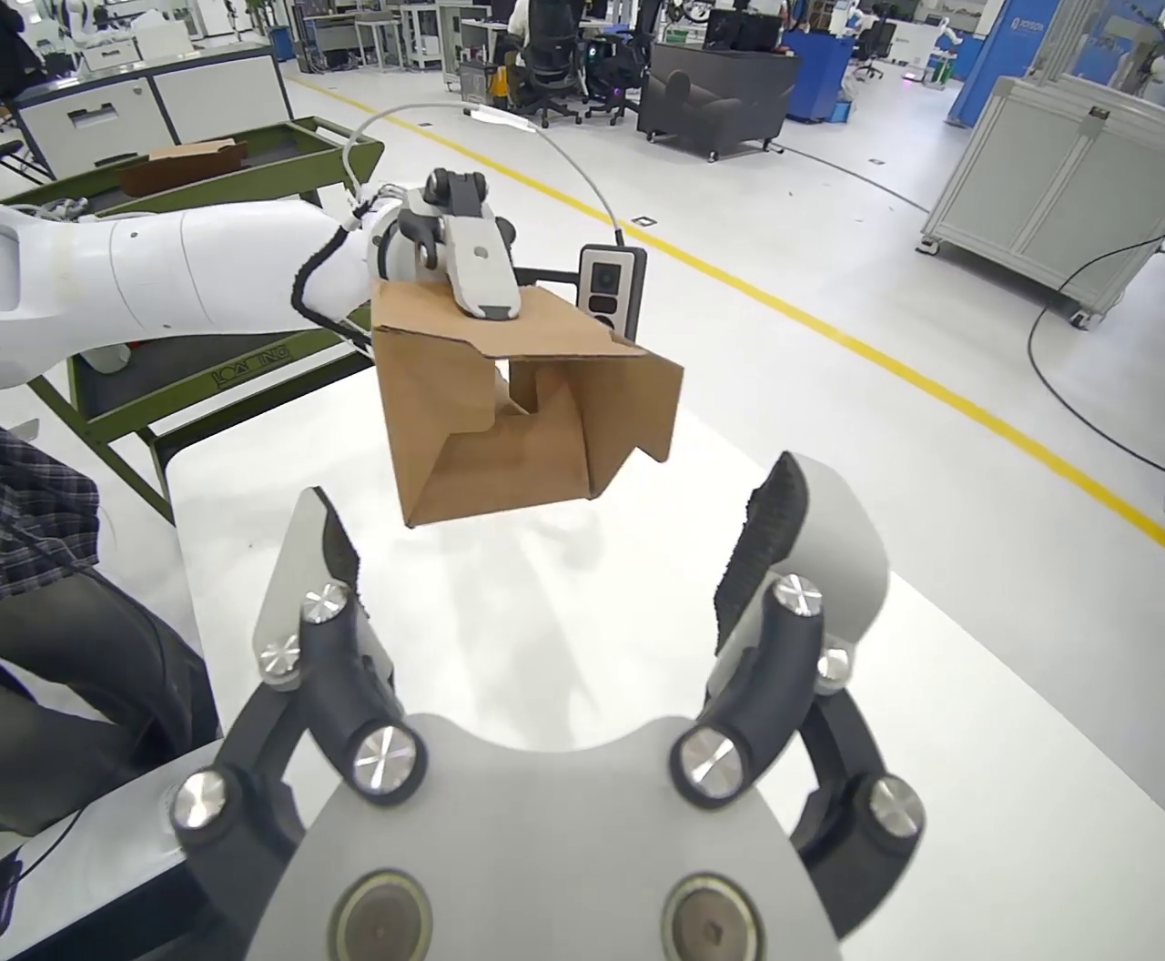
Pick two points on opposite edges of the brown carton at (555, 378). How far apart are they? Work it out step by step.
Real size ~ 9.5 cm
Edges: (383, 406), (668, 361)
Size in pixels = sqrt((668 - 383)**2 + (406 - 361)**2) = 289 px
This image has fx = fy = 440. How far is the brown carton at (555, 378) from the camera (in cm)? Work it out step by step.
Distance from the camera = focal length * real size / size in pixels = 440 * 9.5 / 289 = 14.5 cm
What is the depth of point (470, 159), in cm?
277.6
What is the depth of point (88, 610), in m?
0.533
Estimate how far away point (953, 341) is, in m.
1.741
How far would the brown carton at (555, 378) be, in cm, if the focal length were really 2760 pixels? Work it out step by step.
Distance from the camera = focal length * real size / size in pixels = 2760 * 9.5 / 289 = 90.7 cm
